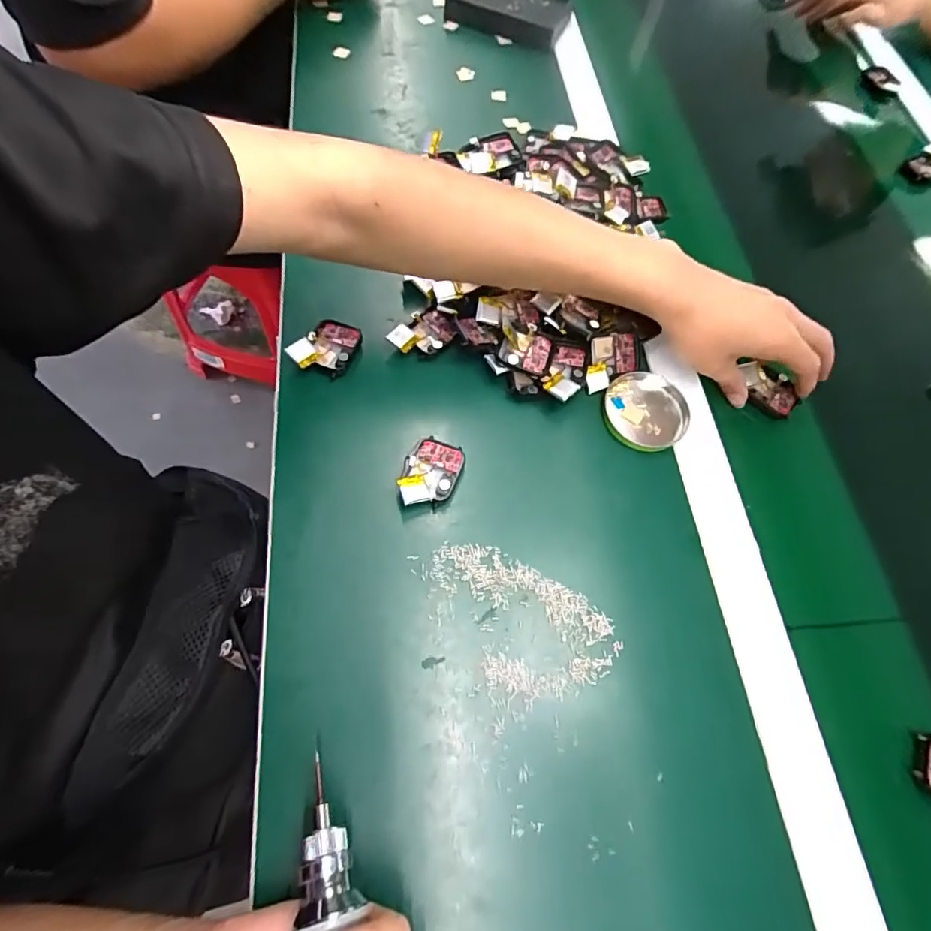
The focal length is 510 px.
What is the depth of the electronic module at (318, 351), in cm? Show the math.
Opposite edges: (300, 369), (356, 328)
Physical size ≈ 5.4 cm
Size in pixels = sqrt((356 - 300)^2 + (369 - 328)^2) = 69 px
Distance from the camera = focal length * physical size / size in pixels = 510 * 5.4 / 69 = 39.9 cm
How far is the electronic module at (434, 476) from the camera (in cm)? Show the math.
Opposite edges: (432, 437), (405, 508)
Physical size ≈ 5.3 cm
Size in pixels = sqrt((432 - 405)^2 + (508 - 437)^2) = 76 px
Distance from the camera = focal length * physical size / size in pixels = 510 * 5.3 / 76 = 35.6 cm
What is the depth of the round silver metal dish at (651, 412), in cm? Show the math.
Opposite edges: (602, 411), (689, 411)
Physical size ≈ 6.8 cm
Size in pixels = 689 - 602 = 87 px
Distance from the camera = focal length * physical size / size in pixels = 510 * 6.8 / 87 = 39.9 cm
